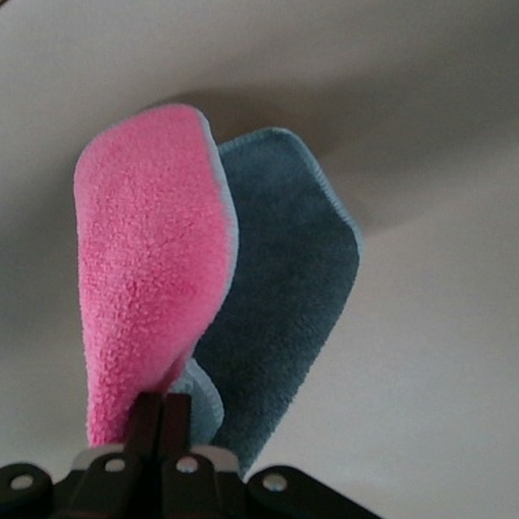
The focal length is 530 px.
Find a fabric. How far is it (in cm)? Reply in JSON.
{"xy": [263, 340], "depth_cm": 27.5}
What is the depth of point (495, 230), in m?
0.325
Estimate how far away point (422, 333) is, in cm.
37.7
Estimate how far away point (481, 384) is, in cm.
39.5
